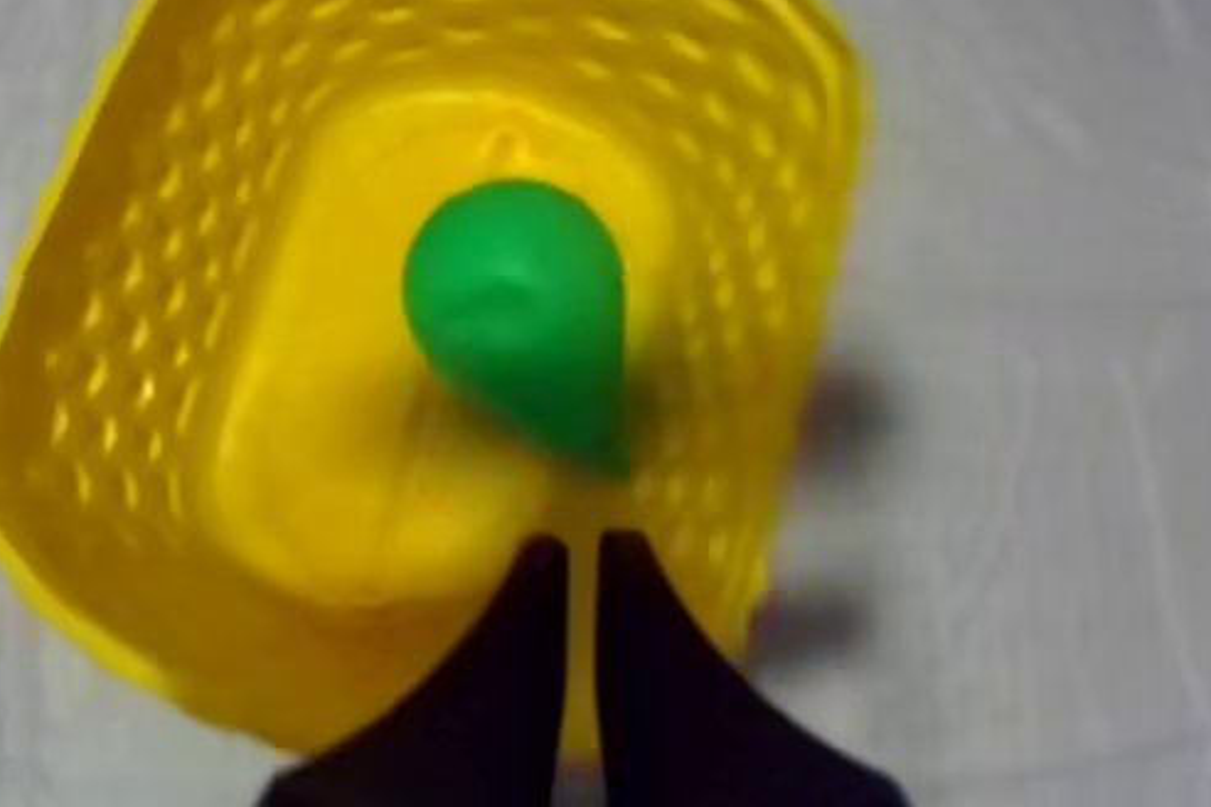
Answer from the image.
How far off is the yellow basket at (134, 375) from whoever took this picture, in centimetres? approx. 24.2 cm
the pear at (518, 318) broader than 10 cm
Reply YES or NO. NO
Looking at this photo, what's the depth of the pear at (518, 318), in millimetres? approx. 255 mm
